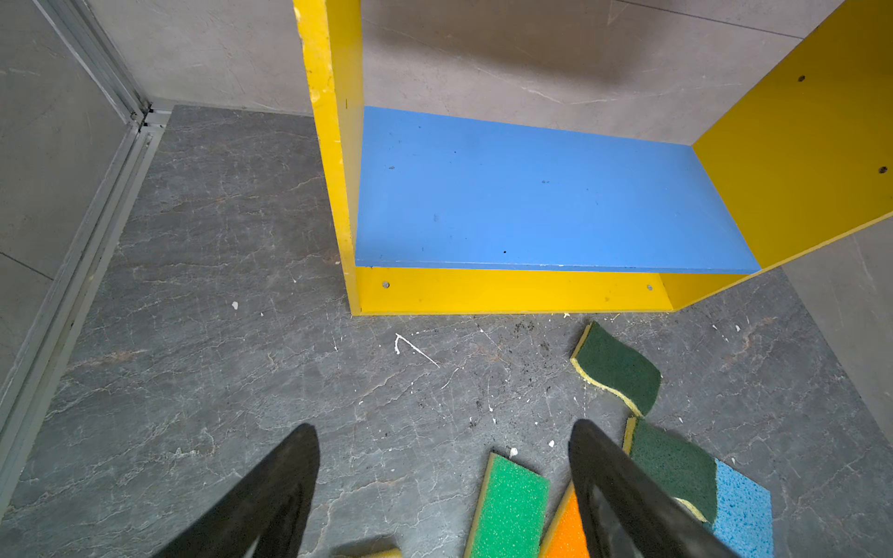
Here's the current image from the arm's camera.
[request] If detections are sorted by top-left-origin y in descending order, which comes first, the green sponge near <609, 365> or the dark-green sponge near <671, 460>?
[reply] the dark-green sponge
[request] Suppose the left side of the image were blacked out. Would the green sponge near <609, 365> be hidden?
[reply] no
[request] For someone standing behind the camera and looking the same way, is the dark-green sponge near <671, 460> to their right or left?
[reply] right
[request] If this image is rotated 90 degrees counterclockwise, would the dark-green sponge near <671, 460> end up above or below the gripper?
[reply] above
